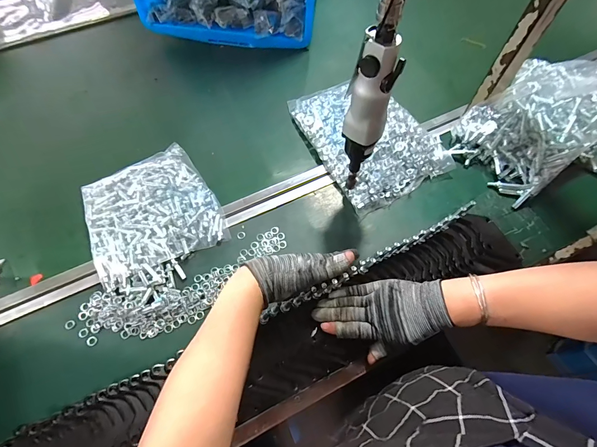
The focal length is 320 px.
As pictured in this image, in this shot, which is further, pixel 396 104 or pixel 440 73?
pixel 440 73

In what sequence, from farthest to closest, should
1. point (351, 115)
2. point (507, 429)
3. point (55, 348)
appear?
point (55, 348) > point (351, 115) > point (507, 429)

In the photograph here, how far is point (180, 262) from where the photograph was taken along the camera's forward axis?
50.3cm

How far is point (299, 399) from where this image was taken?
428mm

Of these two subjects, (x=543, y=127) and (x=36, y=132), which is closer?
(x=543, y=127)

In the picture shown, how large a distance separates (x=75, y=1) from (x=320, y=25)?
62.1 centimetres

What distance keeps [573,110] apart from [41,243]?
91.7cm

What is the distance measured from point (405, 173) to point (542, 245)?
0.242 meters

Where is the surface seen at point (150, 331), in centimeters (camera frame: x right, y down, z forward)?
(-21.0, 15.4, 46.0)

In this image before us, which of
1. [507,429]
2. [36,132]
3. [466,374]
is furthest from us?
[36,132]

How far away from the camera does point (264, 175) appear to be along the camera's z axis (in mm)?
577

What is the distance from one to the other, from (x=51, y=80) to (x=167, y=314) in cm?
59.2

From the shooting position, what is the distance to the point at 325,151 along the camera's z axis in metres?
0.571

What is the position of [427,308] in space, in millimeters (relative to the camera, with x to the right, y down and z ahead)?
(164, 107, 410)

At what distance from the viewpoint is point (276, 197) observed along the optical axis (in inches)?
21.90

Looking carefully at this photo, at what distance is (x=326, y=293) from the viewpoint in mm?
457

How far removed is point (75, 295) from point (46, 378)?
11.2 cm

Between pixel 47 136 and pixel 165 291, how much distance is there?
0.420m

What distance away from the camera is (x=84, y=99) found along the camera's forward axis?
0.671 meters

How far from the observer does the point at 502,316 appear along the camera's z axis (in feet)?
1.230

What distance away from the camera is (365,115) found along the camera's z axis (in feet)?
1.300

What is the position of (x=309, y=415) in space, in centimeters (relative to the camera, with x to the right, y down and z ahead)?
(2.6, 43.9, 74.0)
